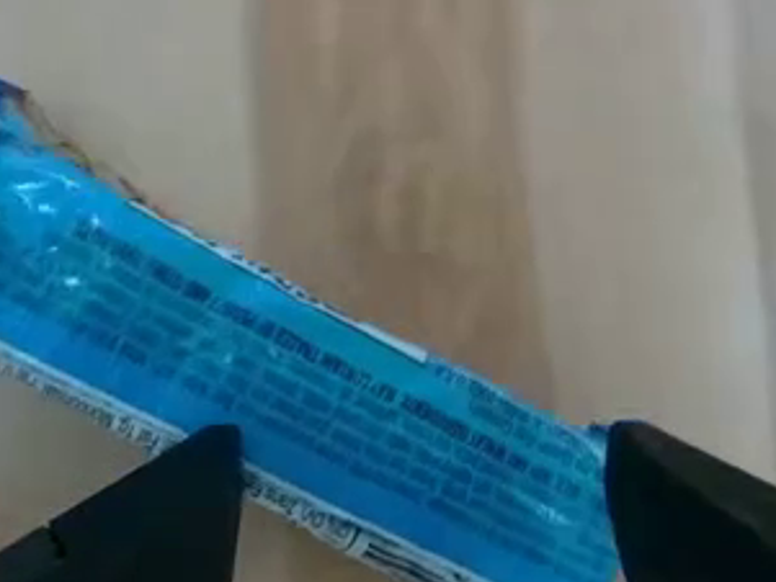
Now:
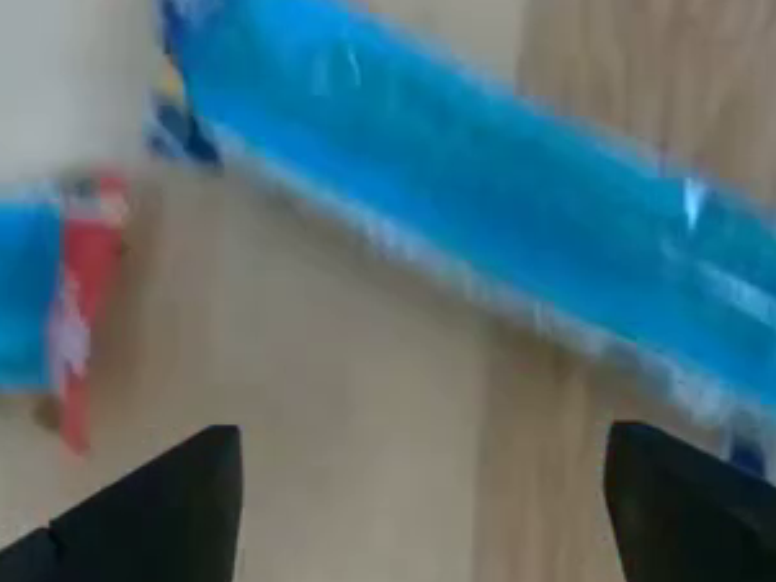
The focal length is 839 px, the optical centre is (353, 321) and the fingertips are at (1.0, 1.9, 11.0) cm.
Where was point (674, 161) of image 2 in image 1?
[435, 355]
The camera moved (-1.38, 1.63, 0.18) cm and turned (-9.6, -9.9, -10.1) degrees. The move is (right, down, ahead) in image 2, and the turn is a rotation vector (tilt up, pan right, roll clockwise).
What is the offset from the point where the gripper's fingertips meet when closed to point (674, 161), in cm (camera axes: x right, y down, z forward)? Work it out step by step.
In image 1: (435, 355)
Lens distortion: small
Without the rotation = (435, 355) rotated by (9.6, 9.9, 10.1) degrees = (591, 241)
Parallax in x = 591 − 674 = -83 px
Pixels from centre = 591 − 353 = 238 px
Depth = (focal length × move right − pixels from centre × move ahead) ÷ parallax = (839 × (-1.38) − 238 × 0.18) ÷ (-83) = (-1157.82 − 42.84) ÷ (-83) = -1200.66 ÷ (-83) = 14.5 cm
Right of the camera = (x − centre x) × depth ÷ focal length = (674 − 353) × 14.5 ÷ 839 = 5.5 cm
Down from the camera = (y − centre y) × depth ÷ focal length = (161 − 321) × 14.5 ÷ 839 = -2.8 cm
From the fingertips = (right, down, depth) − fingertips = (5.5, -2.8, 14.5) − (1.0, 1.9, 11.0) = (4.5, -4.7, 3.5) cm
If I closed now, would that point be between the fingertips? no
